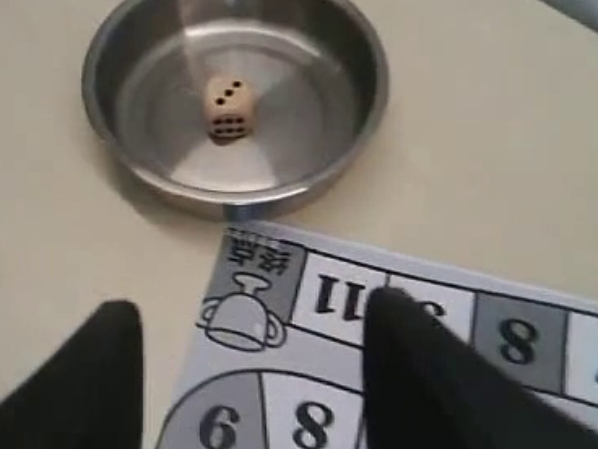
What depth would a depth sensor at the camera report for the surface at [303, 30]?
Around 52.2 cm
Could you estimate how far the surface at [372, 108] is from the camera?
Around 45.3 cm
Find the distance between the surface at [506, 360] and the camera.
Around 43.1 cm
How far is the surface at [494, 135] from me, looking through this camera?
Around 50.1 cm
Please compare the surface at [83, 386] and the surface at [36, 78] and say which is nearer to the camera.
The surface at [83, 386]
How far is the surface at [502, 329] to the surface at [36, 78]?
Around 32.2 cm
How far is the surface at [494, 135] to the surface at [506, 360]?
Around 14.2 cm
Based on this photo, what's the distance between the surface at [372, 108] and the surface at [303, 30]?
Around 10.1 cm
